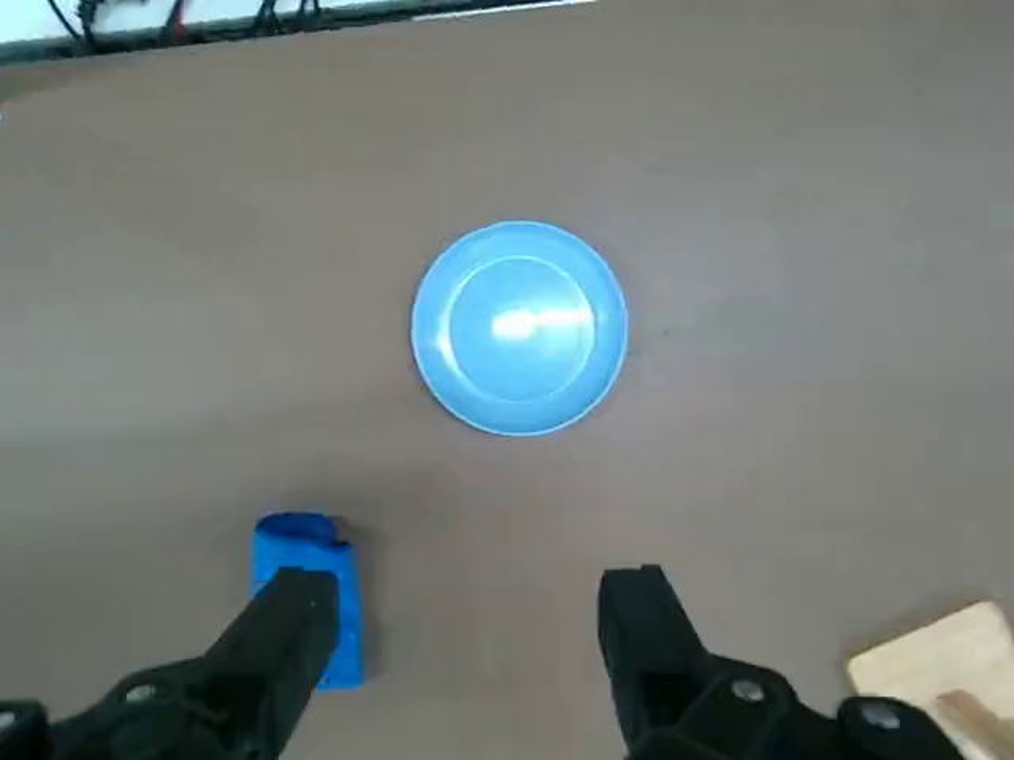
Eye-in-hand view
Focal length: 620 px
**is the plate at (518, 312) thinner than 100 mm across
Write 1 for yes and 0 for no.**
0

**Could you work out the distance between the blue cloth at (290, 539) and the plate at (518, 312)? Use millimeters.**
Approximately 301 mm.

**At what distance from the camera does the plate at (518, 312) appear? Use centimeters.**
I'd estimate 58.0 cm.

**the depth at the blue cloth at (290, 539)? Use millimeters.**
Its depth is about 570 mm.

